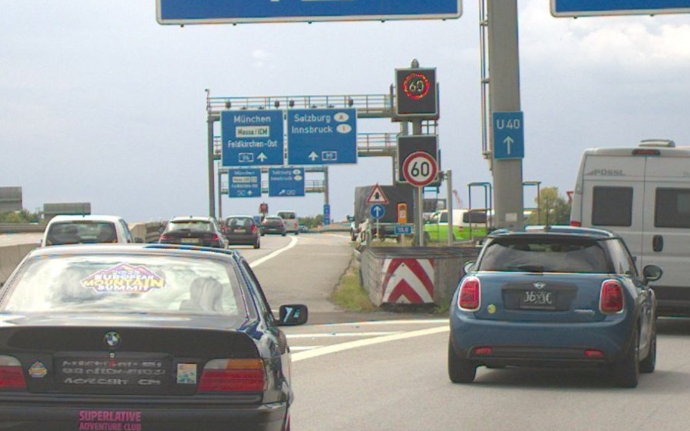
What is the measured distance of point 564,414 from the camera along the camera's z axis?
20.2m

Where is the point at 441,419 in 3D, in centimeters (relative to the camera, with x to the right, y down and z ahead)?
(73, 153, 1947)

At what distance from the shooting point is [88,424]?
11.9 m

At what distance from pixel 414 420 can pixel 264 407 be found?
7.18m

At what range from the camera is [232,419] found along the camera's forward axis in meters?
12.1

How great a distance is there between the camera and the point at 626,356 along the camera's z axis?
22.7 meters

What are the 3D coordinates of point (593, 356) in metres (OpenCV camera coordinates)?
(2.18, 1.23, 22.73)

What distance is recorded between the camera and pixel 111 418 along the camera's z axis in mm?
12097

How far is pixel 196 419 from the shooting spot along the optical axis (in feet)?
39.4

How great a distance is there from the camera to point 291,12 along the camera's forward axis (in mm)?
48609

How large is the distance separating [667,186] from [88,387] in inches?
914

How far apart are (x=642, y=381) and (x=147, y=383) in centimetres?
1139

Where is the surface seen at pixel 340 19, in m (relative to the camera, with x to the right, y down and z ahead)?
(-0.08, -3.67, 48.80)

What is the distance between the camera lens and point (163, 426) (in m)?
12.0

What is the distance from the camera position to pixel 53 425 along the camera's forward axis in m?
12.0
